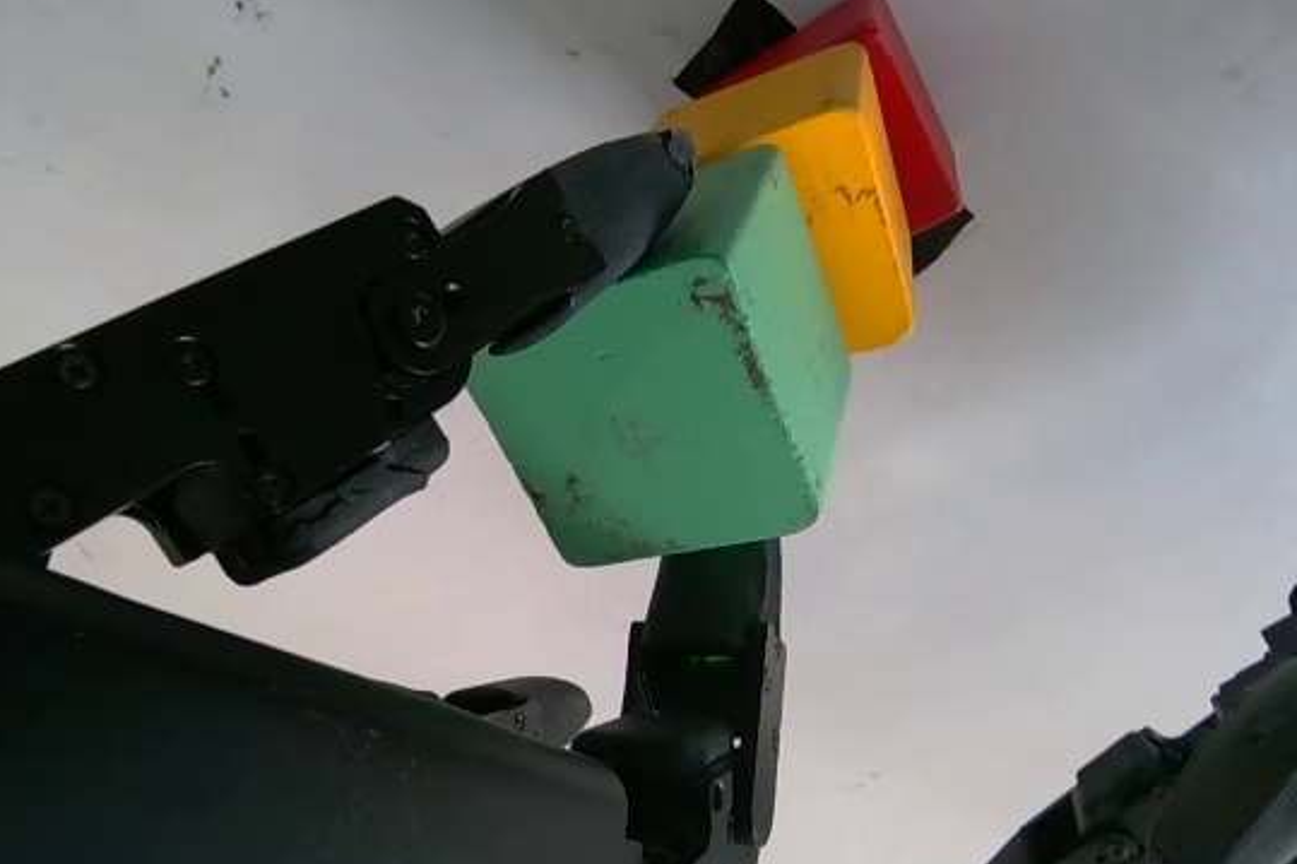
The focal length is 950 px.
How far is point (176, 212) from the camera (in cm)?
32.6
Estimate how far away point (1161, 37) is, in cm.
22.0
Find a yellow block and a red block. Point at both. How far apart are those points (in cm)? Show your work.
Yellow block: at (812, 109), depth ~ 16.4 cm
Red block: at (860, 20), depth ~ 20.0 cm
Offset across the image ~ 4.1 cm
Depth offset = 20.0 - 16.4 = 3.6 cm
Total distance = sqrt(offset across the image**2 + depth offset**2) = sqrt(4.1**2 + 3.6**2) = 5.5 cm
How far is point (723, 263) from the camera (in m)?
0.12
